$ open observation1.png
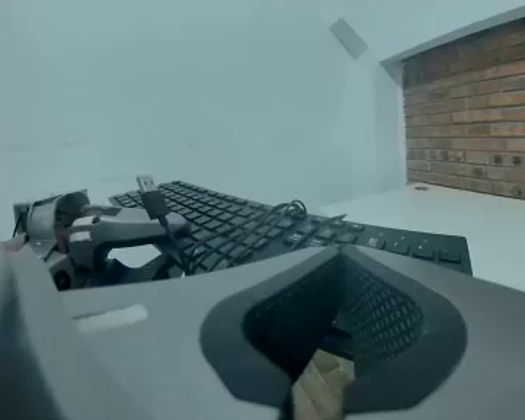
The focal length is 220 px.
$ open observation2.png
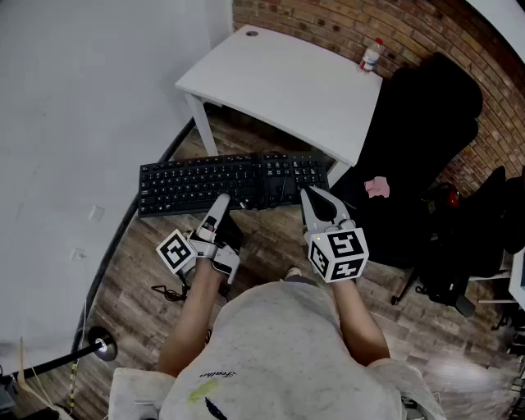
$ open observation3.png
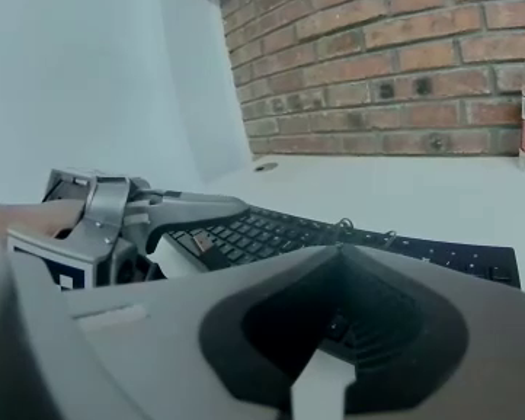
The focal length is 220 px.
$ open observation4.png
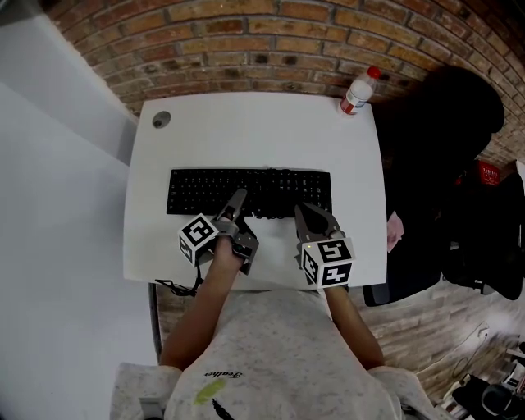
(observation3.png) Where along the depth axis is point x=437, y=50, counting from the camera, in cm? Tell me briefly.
The distance from the camera to point x=437, y=50 is 23.9 cm.
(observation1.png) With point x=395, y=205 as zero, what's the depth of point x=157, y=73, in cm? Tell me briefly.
The extra depth of point x=157, y=73 over point x=395, y=205 is 14.8 cm.
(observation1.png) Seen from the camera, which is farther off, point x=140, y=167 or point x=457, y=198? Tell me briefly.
Checking point x=140, y=167 against point x=457, y=198, the farther from the camera turns out to be point x=140, y=167.
